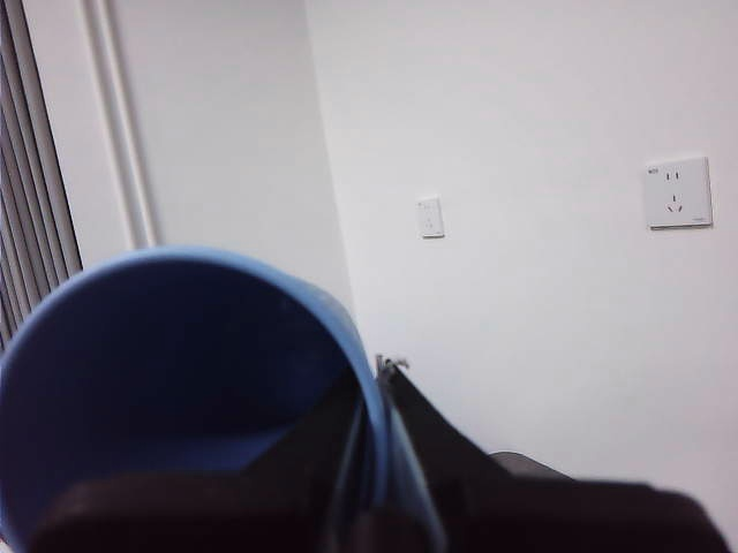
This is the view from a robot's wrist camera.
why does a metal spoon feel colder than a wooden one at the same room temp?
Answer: Metal conducts heat away from your hand faster than wood does.
distance from camera to the raised cup @ (151, 381)?
Answer: 15.2 cm.
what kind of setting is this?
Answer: Indoor room with plain white walls
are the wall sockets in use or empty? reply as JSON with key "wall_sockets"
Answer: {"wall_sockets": "empty"}
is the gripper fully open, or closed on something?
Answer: It's closed on the wall of a blue cup.
The spot at pixel (193, 127) and the spot at pixel (662, 376): which of them is farther from the lens?
Answer: The spot at pixel (193, 127).
Looking at this photo, what's the depth of the spot at pixel (141, 363)?
Answer: 14.7 cm.
